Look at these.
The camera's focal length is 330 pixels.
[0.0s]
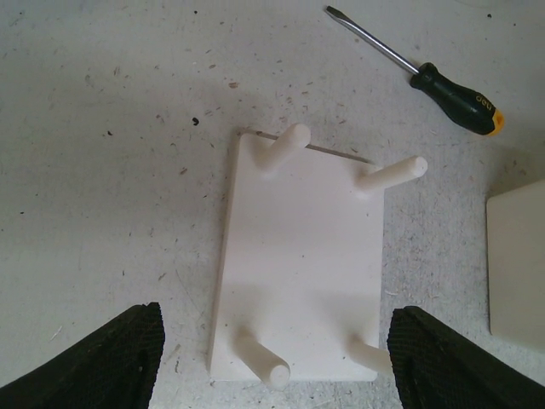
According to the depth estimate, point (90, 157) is 0.205 metres from the camera.
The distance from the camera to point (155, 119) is 0.223 metres.
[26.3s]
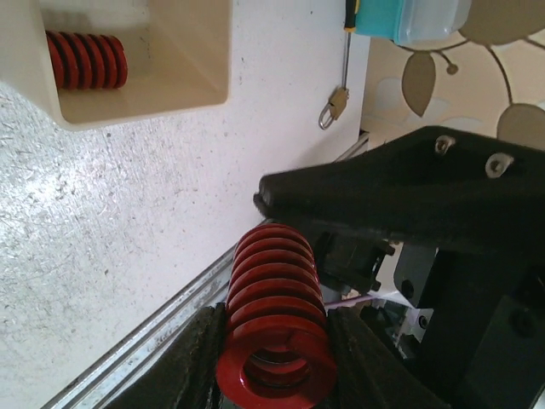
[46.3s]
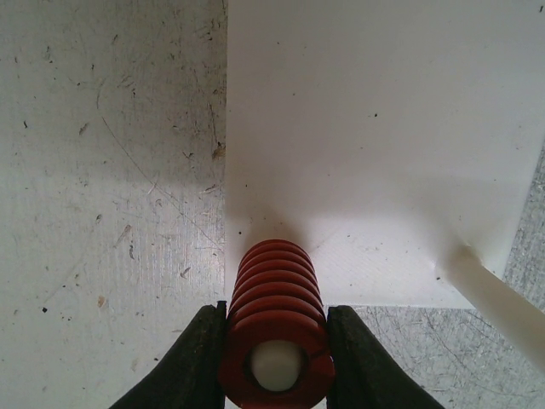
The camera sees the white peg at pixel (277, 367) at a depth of 0.081 metres.
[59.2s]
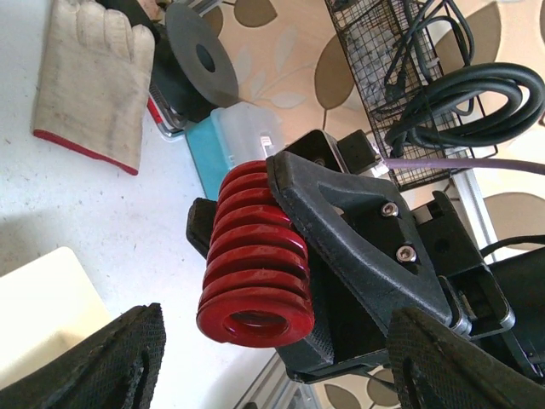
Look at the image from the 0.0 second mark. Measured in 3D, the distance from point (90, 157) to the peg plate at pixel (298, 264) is 0.150 metres.
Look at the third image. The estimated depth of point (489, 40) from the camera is 0.116 metres.
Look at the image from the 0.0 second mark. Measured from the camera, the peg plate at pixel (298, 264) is 0.229 metres away.
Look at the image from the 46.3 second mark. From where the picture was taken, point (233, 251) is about 0.137 metres away.
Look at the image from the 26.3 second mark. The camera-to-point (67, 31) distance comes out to 0.191 metres.
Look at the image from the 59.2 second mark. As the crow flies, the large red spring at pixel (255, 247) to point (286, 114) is 0.605 metres.
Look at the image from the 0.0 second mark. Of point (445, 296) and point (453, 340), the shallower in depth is point (453, 340).
